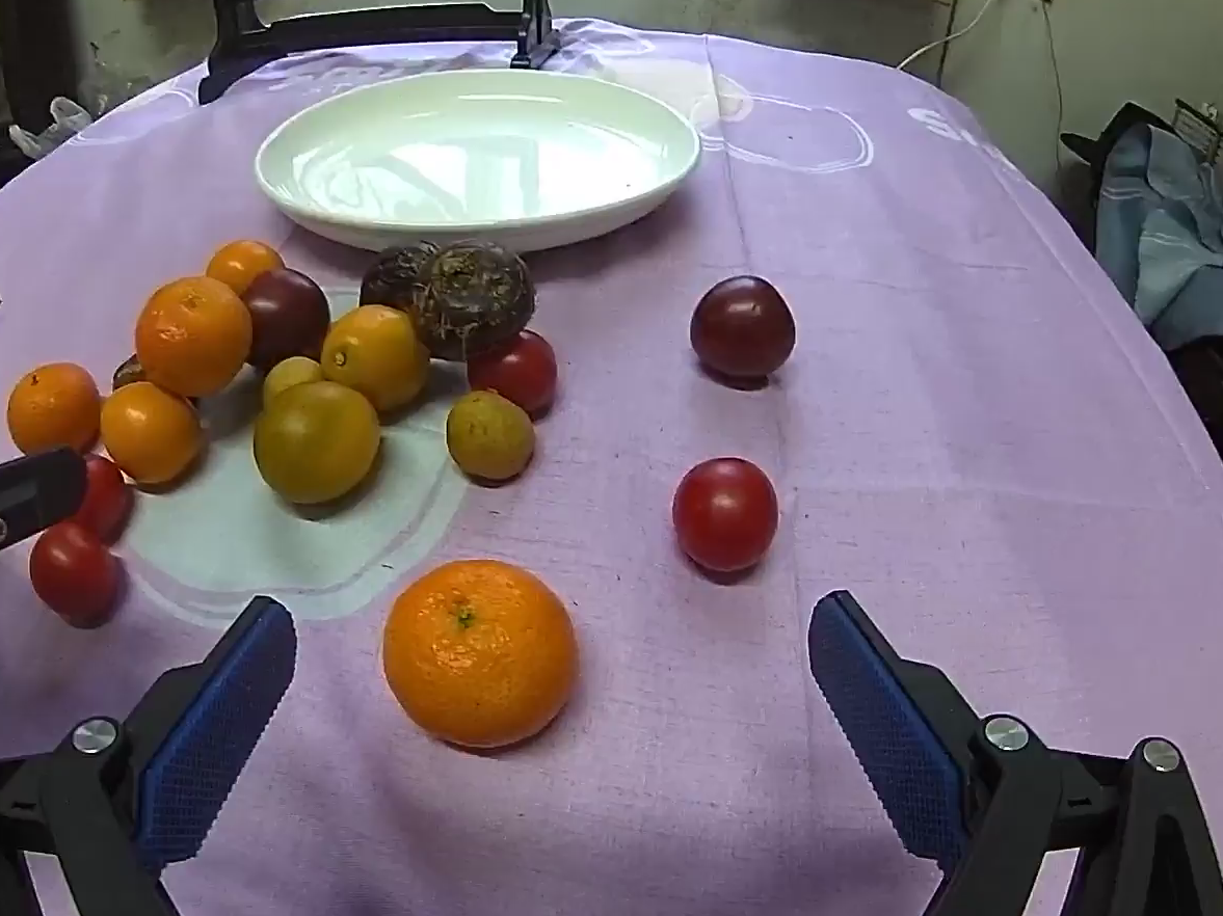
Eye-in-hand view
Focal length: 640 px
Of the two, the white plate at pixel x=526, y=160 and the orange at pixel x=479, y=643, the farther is the white plate.
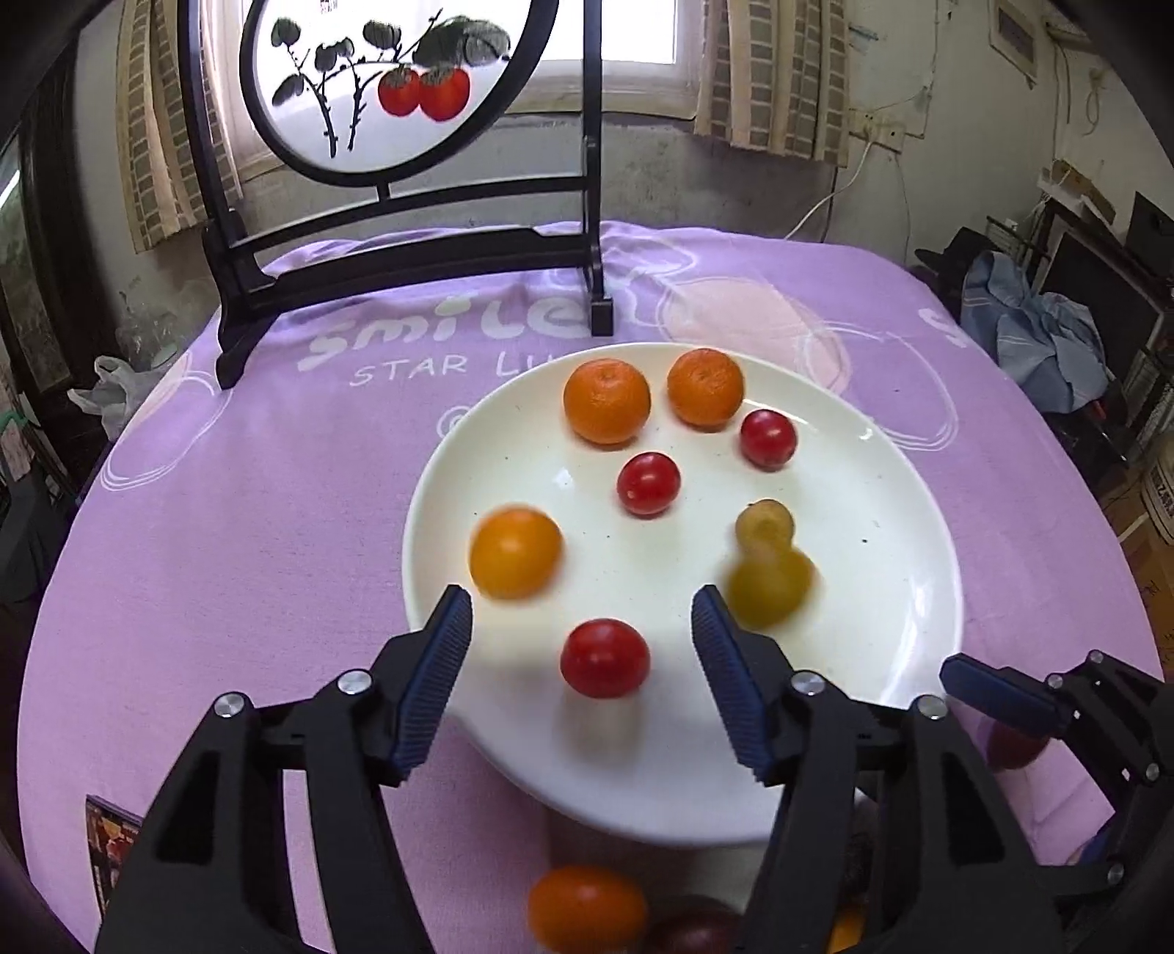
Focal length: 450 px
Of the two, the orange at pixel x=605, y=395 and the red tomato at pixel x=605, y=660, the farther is the orange.
